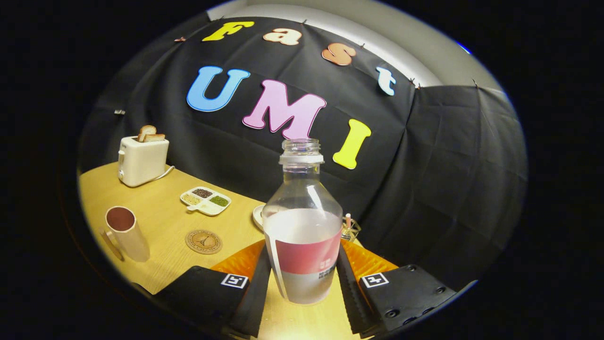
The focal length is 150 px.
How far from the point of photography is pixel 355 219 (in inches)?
36.21

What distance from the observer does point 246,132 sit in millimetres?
672

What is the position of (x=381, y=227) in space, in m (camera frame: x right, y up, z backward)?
(0.461, -0.361, -0.818)

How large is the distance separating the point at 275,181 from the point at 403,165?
763 mm

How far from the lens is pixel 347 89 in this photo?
0.709 m

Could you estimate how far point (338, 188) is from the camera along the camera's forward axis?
83.7 centimetres

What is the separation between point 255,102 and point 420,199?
104.1 centimetres

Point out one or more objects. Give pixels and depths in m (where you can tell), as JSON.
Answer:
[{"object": "clear plastic bottle", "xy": [303, 222]}, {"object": "cream cup", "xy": [126, 233]}, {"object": "light wooden table", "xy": [160, 226]}, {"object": "round brown cork coaster", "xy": [204, 242], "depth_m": 0.253}, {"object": "small wire holder", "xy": [350, 230]}, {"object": "white four-compartment dish", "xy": [206, 200], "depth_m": 0.411}]

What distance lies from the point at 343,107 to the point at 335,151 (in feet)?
0.928

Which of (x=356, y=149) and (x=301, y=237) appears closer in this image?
(x=301, y=237)

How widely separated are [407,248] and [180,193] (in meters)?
1.120

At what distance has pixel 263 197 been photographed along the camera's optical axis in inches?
30.16

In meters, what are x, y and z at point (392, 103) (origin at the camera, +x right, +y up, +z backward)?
(0.557, 0.536, -0.779)

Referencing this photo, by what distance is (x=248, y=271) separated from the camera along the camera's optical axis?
3.15 inches

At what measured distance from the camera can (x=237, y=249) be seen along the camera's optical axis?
280 millimetres

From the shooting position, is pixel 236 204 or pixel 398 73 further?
pixel 398 73

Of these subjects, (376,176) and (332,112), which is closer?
(332,112)

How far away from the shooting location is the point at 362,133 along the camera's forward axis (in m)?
0.786
